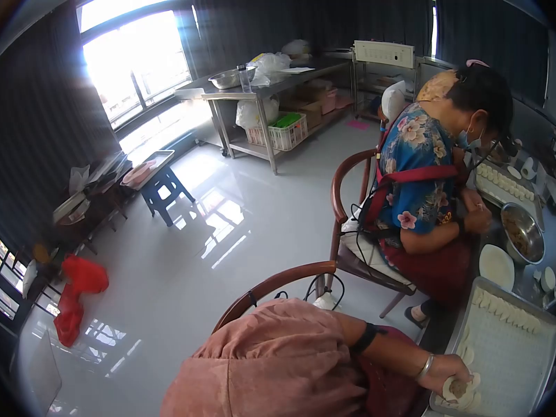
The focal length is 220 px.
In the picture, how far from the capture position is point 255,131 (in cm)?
182.7

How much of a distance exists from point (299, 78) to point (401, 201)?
7.063ft

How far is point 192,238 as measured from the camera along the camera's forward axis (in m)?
1.82

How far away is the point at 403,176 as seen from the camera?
1.443ft

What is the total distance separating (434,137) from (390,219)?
0.28 meters

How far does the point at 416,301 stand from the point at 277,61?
2301 mm

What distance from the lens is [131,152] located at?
9.719ft

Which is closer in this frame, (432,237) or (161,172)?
(432,237)

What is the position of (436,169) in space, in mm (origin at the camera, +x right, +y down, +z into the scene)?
(348, -84, 370)

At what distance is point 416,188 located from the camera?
43.1 cm

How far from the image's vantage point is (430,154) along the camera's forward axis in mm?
379

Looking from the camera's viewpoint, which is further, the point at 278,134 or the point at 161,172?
the point at 278,134

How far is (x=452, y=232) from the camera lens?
46.6 cm

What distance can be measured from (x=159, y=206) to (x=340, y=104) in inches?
91.30

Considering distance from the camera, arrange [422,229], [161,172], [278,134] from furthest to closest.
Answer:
[278,134]
[161,172]
[422,229]

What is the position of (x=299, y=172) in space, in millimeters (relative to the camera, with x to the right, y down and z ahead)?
(203, -342, 2020)

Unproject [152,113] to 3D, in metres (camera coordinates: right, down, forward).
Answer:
(-1.460, -1.096, 1.993)

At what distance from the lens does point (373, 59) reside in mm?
1669

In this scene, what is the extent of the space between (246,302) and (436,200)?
1.670ft

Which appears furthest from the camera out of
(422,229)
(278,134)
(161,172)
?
(278,134)

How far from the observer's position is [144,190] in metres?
1.61

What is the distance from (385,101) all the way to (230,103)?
133.6cm
